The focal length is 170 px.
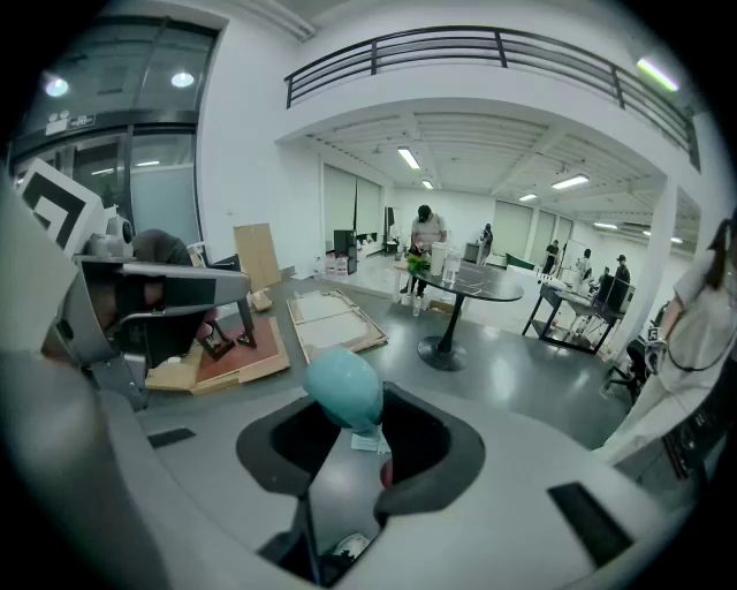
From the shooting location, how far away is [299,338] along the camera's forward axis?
4.768ft

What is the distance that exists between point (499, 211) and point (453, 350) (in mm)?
7132

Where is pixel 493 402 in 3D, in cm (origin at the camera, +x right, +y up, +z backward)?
(84.8, -72.7, -91.8)

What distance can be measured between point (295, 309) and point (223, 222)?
159.8cm

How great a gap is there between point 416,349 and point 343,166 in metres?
4.216

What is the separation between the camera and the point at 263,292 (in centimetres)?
216.3

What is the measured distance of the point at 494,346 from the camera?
145.0 cm

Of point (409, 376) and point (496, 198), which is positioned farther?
point (496, 198)

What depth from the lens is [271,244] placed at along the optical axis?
2.512 m

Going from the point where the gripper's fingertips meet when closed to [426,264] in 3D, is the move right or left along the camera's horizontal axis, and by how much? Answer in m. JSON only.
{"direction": "right", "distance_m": 0.376}

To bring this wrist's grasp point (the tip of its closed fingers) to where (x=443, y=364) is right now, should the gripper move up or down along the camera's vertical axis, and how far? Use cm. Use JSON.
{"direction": "down", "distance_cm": 48.6}

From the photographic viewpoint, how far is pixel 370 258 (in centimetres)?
551.6

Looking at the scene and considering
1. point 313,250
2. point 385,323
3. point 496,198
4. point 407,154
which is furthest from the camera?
point 496,198

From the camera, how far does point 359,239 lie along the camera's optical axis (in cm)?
534.4

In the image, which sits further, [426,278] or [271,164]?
[271,164]

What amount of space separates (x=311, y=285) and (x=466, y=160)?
4.345 m

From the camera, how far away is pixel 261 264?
7.930ft

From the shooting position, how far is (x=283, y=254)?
284.8 cm

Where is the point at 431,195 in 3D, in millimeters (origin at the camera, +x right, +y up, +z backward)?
(2355, 3755, -5779)

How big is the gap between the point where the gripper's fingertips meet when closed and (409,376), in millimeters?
1228

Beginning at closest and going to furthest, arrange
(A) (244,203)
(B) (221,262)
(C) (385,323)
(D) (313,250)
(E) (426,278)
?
(E) (426,278) → (B) (221,262) → (C) (385,323) → (A) (244,203) → (D) (313,250)

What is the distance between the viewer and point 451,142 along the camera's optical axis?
2.253 m

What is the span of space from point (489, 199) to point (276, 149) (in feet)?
22.904

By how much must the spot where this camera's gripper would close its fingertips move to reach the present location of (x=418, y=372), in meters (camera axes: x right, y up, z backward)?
(0.378, -0.518, -1.091)

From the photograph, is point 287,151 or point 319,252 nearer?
point 287,151

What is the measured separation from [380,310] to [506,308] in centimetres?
256.3

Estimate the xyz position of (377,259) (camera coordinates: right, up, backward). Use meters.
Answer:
(0.276, 1.117, -5.359)
